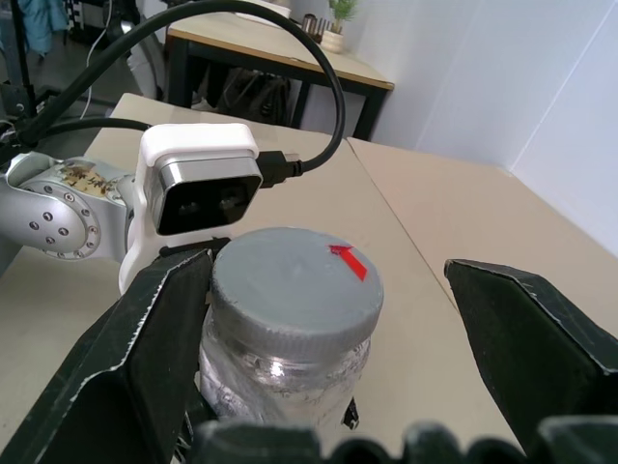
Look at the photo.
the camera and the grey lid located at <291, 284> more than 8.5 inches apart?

no

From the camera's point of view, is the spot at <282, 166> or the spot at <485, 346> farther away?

the spot at <282, 166>

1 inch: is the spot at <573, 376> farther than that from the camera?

yes

